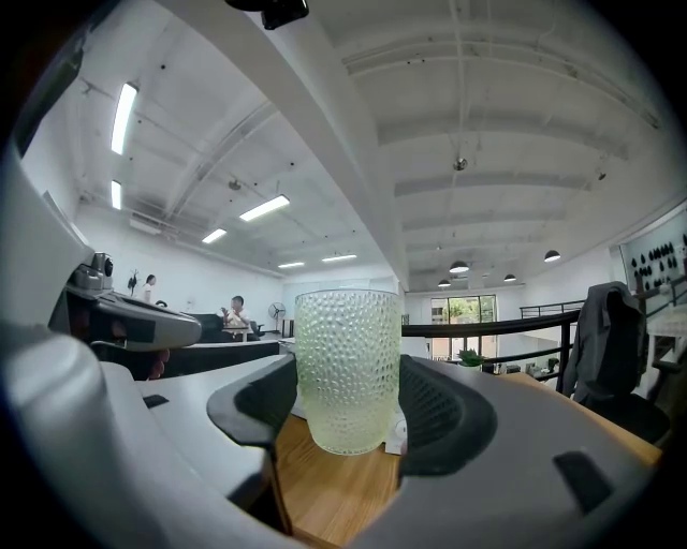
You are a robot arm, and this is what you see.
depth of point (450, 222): 4.3m
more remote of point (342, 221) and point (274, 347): point (342, 221)
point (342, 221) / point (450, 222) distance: 3.4m
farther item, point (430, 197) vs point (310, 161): point (430, 197)
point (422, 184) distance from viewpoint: 3.3m
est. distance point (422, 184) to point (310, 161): 2.6m
